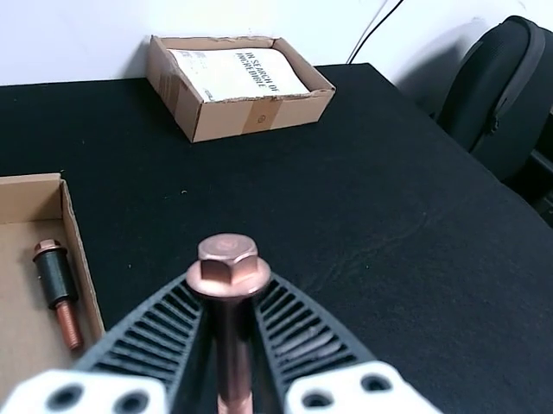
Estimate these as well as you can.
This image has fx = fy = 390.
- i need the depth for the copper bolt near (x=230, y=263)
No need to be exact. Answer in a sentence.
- The camera is separated from the copper bolt near (x=230, y=263) by 99mm.
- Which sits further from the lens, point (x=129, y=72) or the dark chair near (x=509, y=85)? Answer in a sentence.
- Between the dark chair near (x=509, y=85) and point (x=129, y=72), the more distant from the lens is the dark chair near (x=509, y=85).
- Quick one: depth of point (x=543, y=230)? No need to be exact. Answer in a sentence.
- From the look of it, point (x=543, y=230) is 510mm from the camera.
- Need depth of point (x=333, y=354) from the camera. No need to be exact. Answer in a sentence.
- In this image, the depth of point (x=333, y=354) is roughly 83mm.
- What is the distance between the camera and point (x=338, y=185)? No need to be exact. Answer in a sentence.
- Measured from the camera, point (x=338, y=185) is 439mm away.
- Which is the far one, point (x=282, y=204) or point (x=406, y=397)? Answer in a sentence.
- When point (x=282, y=204) and point (x=406, y=397) are compared by camera distance, the farther is point (x=282, y=204).
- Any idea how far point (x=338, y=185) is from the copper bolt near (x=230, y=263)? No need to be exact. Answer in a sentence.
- Between point (x=338, y=185) and the copper bolt near (x=230, y=263), the distance is 351mm.
